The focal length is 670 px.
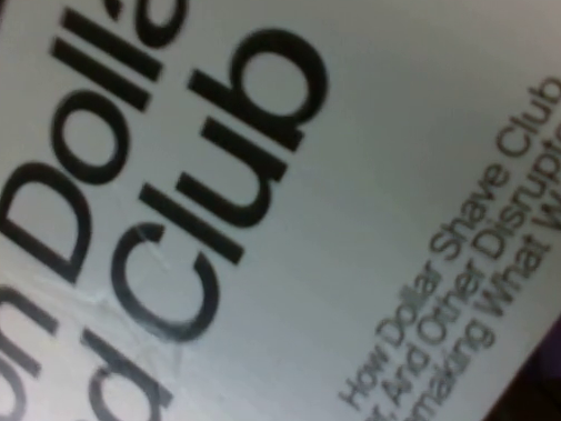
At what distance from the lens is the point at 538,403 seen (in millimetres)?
102

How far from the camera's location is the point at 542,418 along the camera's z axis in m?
0.098

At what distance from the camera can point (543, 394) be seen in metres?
0.106

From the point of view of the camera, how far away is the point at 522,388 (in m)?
0.107
